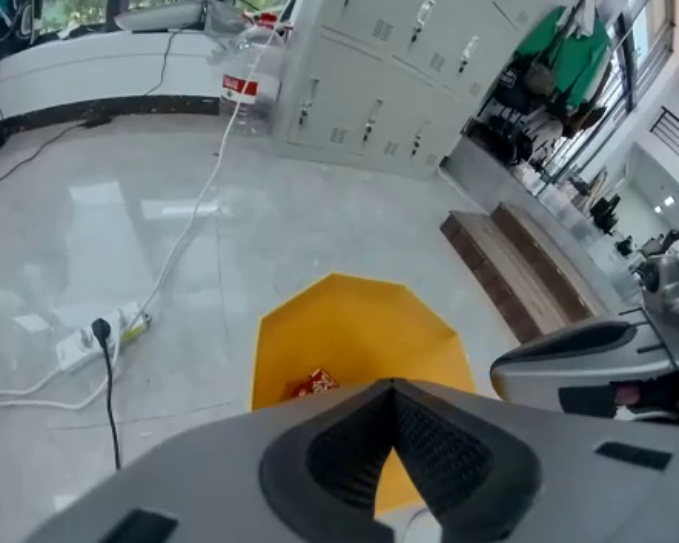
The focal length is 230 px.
[request] Please compare the surface at (410, 336) and the surface at (364, 111) and say which is nearer to the camera. Return JSON.
[reply] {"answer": "surface at (410, 336)"}
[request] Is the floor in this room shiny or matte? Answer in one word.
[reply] Shiny
[request] What distance is the surface at (446, 109) from the camera at? Measure in cm. A rough figure will do. Return JSON.
[reply] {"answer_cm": 93}
[request] Checking: how far is the surface at (377, 56) from my camera right now? Measure in cm. A rough figure will do. Return JSON.
[reply] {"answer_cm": 68}
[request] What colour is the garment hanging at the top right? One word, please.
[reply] Green
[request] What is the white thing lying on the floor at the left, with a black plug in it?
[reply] A power strip
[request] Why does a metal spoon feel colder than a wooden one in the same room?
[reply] Metal conducts heat away from your hand faster than wood does.
